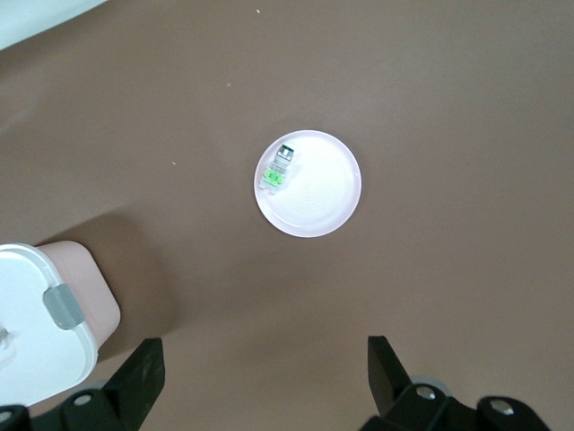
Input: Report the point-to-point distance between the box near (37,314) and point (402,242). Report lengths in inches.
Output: 23.5 inches.
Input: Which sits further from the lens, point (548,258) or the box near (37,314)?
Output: Point (548,258).
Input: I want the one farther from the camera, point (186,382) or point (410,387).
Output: Point (186,382).
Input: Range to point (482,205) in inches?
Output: 24.1 inches.
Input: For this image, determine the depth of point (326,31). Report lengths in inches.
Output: 22.7 inches.
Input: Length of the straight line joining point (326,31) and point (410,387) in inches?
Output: 23.3 inches.
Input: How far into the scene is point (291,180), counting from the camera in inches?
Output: 24.2 inches.
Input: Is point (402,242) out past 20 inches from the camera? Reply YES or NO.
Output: YES.
